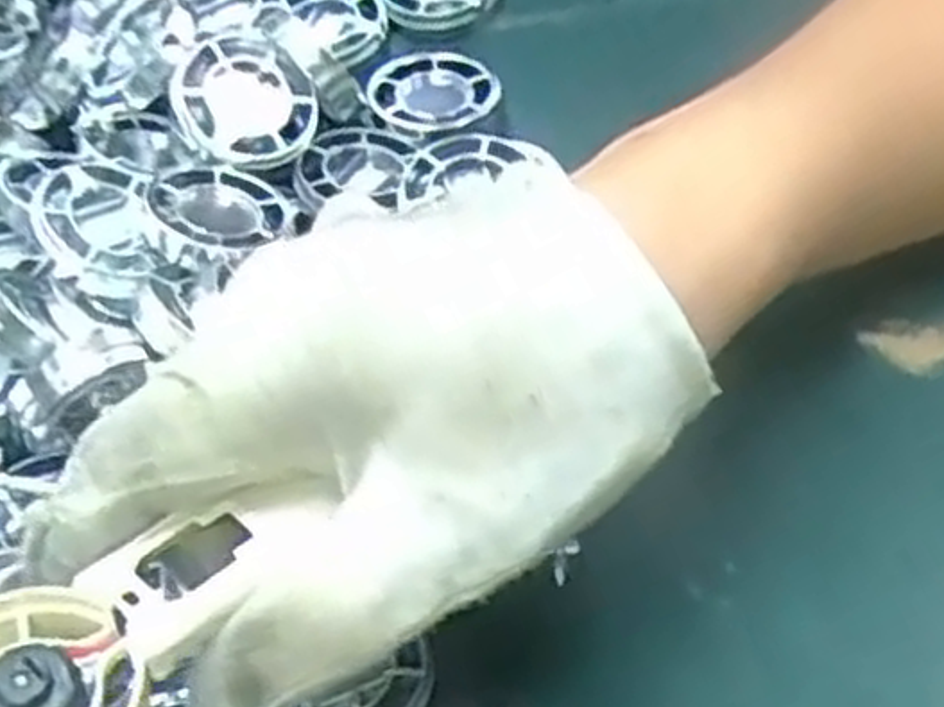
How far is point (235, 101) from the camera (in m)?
0.370
